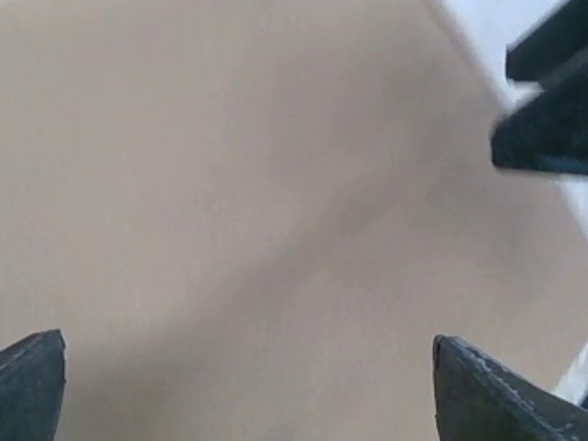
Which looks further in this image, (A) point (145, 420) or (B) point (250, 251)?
(B) point (250, 251)

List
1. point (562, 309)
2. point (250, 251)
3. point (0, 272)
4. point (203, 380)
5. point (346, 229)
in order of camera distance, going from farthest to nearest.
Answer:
point (562, 309), point (346, 229), point (250, 251), point (203, 380), point (0, 272)

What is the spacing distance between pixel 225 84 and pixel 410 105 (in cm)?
8.7

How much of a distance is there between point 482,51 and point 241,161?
251mm

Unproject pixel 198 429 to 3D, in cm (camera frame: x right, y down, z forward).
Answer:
(-2.9, 6.4, 20.5)

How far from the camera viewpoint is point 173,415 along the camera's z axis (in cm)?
20.3

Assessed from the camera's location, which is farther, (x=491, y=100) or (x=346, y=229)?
(x=491, y=100)

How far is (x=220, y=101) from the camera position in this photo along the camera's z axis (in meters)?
0.246

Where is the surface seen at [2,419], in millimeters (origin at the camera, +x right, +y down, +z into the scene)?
(-49, 34, 112)

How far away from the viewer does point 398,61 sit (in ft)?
0.980

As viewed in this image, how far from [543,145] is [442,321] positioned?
0.112 meters

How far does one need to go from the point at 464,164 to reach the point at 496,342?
0.078 meters

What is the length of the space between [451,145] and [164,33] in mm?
132

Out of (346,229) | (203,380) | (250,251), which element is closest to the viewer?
(203,380)

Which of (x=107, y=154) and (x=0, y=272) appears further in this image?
(x=107, y=154)

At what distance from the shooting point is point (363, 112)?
0.280 meters

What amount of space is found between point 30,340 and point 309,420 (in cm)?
11.6

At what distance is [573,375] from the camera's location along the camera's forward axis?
386 mm

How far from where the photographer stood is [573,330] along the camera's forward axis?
11.89 inches

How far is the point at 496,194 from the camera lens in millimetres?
304

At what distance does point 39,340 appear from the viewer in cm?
13.5

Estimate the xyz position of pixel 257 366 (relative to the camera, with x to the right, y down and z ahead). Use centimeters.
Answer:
(-1.2, 4.8, 22.2)

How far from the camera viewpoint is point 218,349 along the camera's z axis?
0.711 feet
